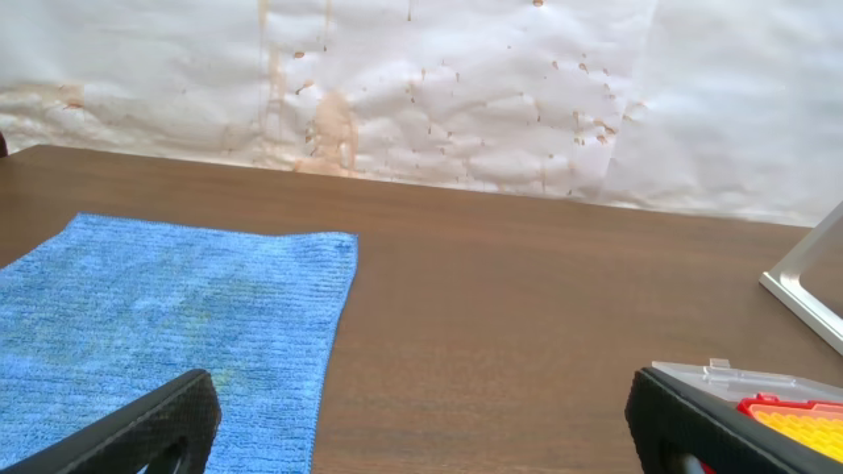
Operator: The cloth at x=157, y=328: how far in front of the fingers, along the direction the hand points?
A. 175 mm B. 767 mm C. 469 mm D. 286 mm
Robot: A
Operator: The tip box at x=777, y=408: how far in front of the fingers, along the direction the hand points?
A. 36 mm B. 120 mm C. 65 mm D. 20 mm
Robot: B
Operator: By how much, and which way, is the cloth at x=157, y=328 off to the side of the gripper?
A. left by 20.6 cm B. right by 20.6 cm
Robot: A
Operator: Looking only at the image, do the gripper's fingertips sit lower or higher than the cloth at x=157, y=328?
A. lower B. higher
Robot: A
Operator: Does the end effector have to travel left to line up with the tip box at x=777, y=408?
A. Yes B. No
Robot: B
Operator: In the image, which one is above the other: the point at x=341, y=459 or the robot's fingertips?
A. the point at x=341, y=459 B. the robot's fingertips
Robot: B
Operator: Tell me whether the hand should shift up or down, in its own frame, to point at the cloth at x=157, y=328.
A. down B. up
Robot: A
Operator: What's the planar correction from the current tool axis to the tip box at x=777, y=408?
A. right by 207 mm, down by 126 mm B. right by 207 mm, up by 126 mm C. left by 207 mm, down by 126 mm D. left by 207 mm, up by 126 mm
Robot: A
